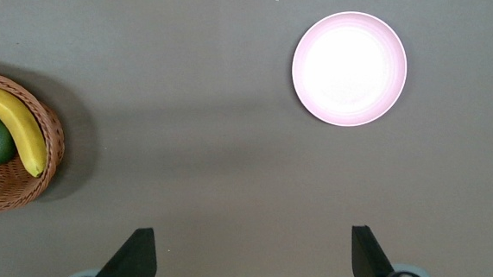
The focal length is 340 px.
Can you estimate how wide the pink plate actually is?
0.200 meters
